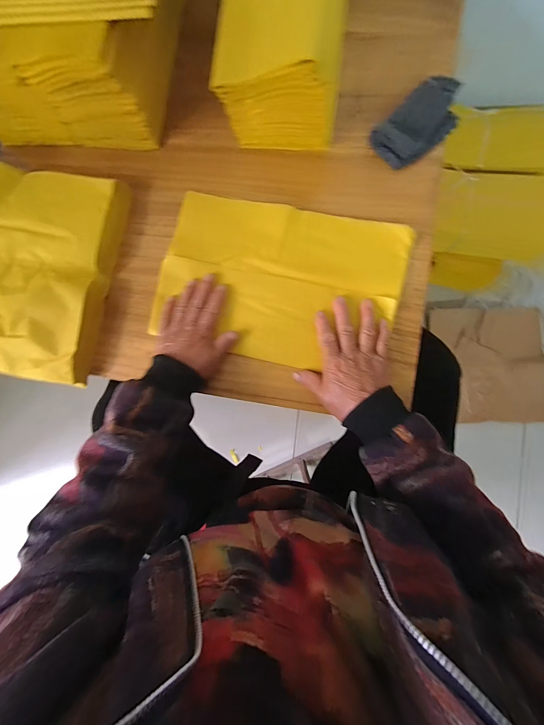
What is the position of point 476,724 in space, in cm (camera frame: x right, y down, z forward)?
(8.2, 14.4, 11.7)

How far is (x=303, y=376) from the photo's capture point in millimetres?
375

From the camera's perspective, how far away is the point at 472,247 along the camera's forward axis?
2.064 feet

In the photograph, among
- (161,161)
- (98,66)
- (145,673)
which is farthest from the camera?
(161,161)

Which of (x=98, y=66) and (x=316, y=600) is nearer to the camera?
(x=316, y=600)

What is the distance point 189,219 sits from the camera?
0.40m

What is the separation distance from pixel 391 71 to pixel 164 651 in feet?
2.13

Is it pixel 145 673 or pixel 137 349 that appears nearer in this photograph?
pixel 145 673

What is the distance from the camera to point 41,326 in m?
0.39

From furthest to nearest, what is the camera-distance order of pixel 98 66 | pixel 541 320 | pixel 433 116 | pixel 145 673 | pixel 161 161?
pixel 541 320, pixel 161 161, pixel 433 116, pixel 98 66, pixel 145 673

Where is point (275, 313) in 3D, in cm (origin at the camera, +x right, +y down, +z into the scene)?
(0.4, -6.7, 39.9)

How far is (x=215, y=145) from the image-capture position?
0.43 m

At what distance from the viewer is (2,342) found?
15.25 inches

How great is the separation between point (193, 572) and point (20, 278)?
426 millimetres

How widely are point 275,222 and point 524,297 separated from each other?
0.74m

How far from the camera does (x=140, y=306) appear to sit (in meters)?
0.43

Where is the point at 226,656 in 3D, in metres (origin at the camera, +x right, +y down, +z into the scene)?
(-0.026, 0.171, 0.171)

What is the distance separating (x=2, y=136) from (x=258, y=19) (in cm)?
41.1

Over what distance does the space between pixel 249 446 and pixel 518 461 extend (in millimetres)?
708

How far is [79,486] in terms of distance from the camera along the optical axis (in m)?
0.29

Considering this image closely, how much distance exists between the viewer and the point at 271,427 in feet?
2.79

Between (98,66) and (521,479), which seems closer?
(98,66)

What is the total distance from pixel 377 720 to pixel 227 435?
72.5 cm
